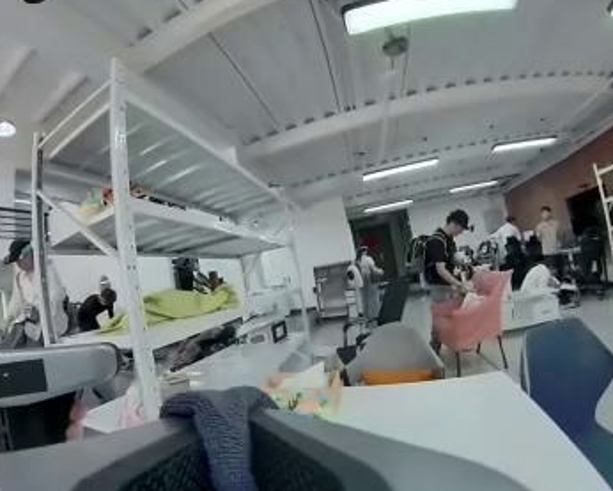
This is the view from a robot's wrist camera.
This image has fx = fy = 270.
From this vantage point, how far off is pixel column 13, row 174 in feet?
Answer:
12.9 ft
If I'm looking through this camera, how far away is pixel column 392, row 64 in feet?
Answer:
6.9 ft
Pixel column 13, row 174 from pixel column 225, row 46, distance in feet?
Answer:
21.3 ft
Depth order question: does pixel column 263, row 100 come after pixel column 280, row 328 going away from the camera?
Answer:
yes
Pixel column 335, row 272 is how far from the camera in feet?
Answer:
19.7 ft
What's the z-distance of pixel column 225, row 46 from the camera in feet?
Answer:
5.9 ft
